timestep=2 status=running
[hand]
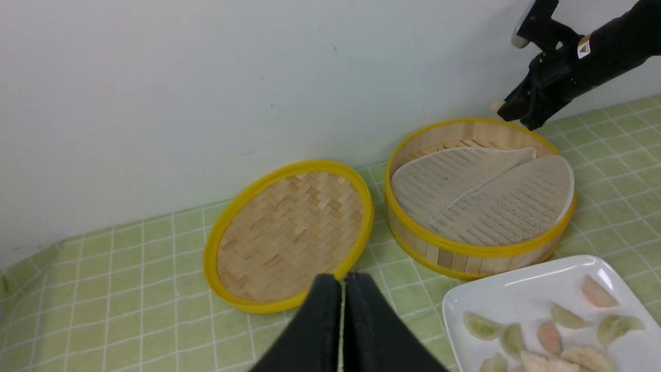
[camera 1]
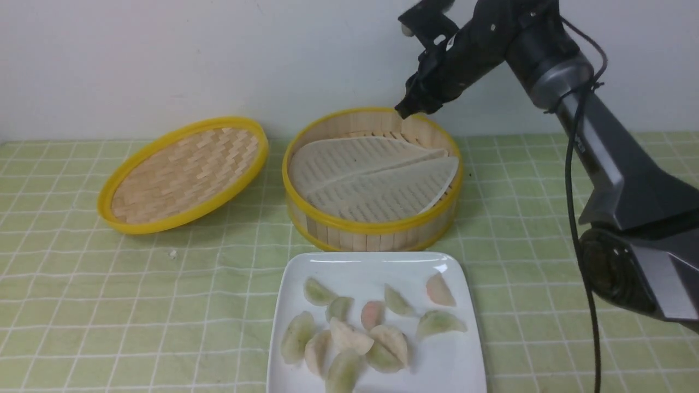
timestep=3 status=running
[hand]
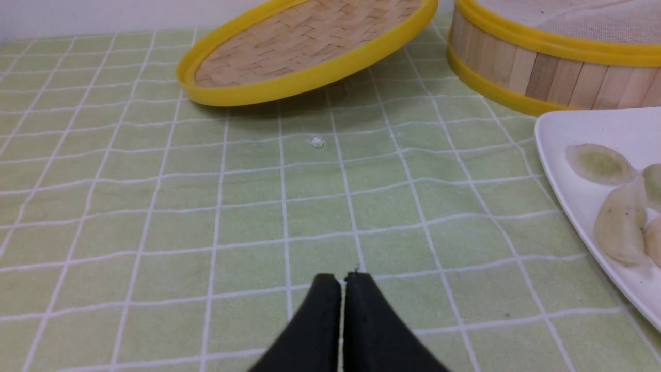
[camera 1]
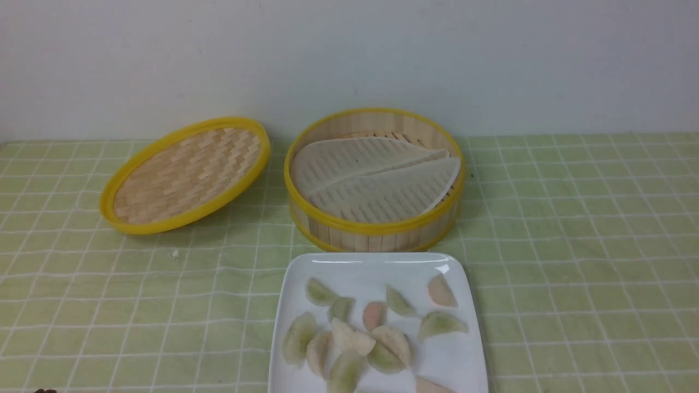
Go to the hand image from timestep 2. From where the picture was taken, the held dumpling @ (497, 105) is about 642 millimetres away.
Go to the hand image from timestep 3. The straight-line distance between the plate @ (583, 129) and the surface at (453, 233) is 147 millimetres.
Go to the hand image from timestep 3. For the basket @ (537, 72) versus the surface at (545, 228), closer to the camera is the surface at (545, 228).
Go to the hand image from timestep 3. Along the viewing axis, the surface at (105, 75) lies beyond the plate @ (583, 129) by 126 millimetres.
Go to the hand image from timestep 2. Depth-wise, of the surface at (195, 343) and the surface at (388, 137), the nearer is the surface at (195, 343).
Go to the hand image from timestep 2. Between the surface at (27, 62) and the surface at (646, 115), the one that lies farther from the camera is the surface at (646, 115).
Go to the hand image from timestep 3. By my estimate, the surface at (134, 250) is 307 millimetres from the camera.
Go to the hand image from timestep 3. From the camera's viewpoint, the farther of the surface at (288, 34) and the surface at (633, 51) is the surface at (288, 34).
